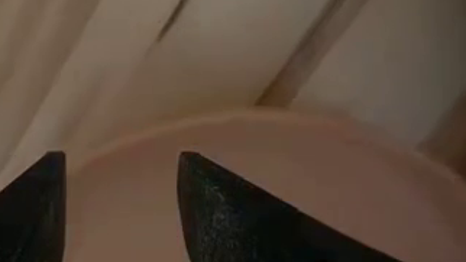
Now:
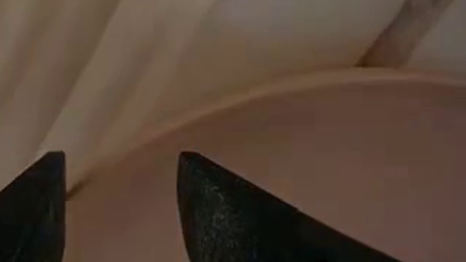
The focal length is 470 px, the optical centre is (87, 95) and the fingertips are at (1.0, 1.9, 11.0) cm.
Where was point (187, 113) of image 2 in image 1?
[126, 142]
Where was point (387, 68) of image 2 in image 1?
[277, 108]
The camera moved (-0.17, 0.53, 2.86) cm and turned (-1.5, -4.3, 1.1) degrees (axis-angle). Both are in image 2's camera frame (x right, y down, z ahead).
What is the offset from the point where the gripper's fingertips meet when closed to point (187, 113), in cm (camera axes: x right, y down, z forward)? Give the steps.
Same point in image 1: (126, 142)
Lens distortion: small
Corrected for the turn = (126, 142) rotated by (1.5, 4.3, -1.1) degrees = (162, 129)
Shift in x = 162 − 187 = -25 px
Pixels from centre = 162 − 87 = 75 px
Depth = (focal length × move right − pixels from centre × move ahead) / shift = (470 × (-0.17) − 75 × 2.86) / (-25) = (-79.9 − 214.5) / (-25) = -294.4 / (-25) = 11.8 cm
Right of the camera = (x − centre x) × depth / focal length = (187 − 87) × 11.8 / 470 = 2.5 cm
Down from the camera = (y − centre y) × depth / focal length = (113 − 95) × 11.8 / 470 = 0.5 cm
From the fingertips = (right, down, depth) − fingertips = (2.5, 0.5, 11.8) − (1.0, 1.9, 11.0) = (1.5, -1.4, 0.8) cm
Would closing now pinch that exact spot? maybe
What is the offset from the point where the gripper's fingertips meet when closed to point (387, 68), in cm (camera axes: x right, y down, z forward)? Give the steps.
Same point in image 1: (277, 108)
Lens distortion: small
Corrected for the turn = (277, 108) rotated by (1.5, 4.3, -1.1) degrees = (319, 92)
Shift in x = 319 − 387 = -68 px
Pixels from centre = 319 − 87 = 232 px
Depth = (focal length × move right − pixels from centre × move ahead) / shift = (470 × (-0.17) − 232 × 2.86) / (-68) = (-79.9 − 663.52) / (-68) = -743.42 / (-68) = 10.9 cm
Right of the camera = (x − centre x) × depth / focal length = (387 − 87) × 10.9 / 470 = 7.0 cm
Down from the camera = (y − centre y) × depth / focal length = (68 − 95) × 10.9 / 470 = -0.6 cm
From the fingertips = (right, down, depth) − fingertips = (7.0, -0.6, 10.9) − (1.0, 1.9, 11.0) = (6.0, -2.5, -0.1) cm
Would closing now pinch that exact spot? no
